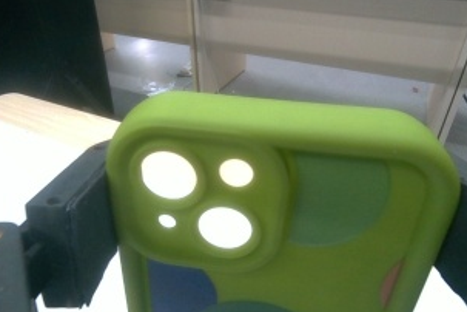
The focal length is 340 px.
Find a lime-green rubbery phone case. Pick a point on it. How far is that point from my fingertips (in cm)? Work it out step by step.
Where the fingertips would meet: pixel (257, 151), depth: about 11.2 cm
Lime-green rubbery phone case: pixel (284, 200), depth: about 7.4 cm
Ahead = object depth - fingertip depth = 7.4 - 11.2 = -3.8 cm
Right of the fingertips: about 0.3 cm
Down from the fingertips: about 0.8 cm
Straight-line distance = sqrt(ahead^2 + right^2 + down^2) = sqrt((-3.8)^2 + 0.3^2 + 0.8^2) = 3.9 cm
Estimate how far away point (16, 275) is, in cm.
5.2
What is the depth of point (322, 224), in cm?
7.7
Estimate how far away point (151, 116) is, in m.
0.07
